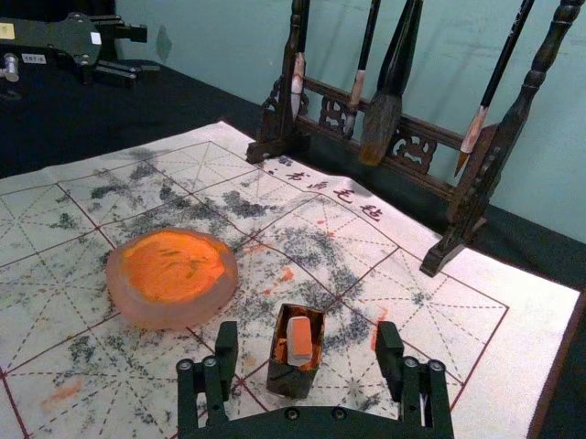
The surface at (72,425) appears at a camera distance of 19.0 cm.
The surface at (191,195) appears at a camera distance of 38.0 cm.
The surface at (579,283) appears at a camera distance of 31.7 cm.
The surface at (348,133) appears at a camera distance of 38.2 cm.
